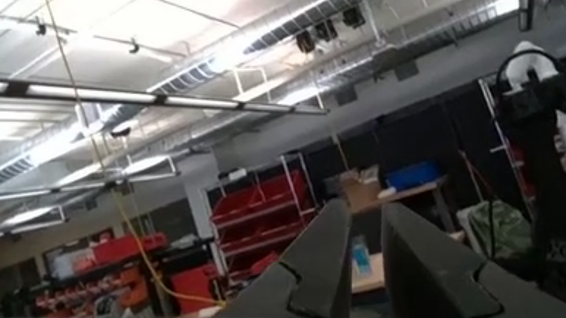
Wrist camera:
the surface at <87, 60>-the surface at <91, 188> closer to camera: The surface at <87, 60>.
the surface at <412, 264>-the surface at <208, 65> closer to camera: The surface at <412, 264>.
the surface at <129, 264>-the surface at <192, 62> closer to camera: The surface at <129, 264>.
camera range to the surface at <304, 12>: 12.6 feet.
real distance the surface at <192, 62> to the surface at <87, 60>: 2.7 feet.
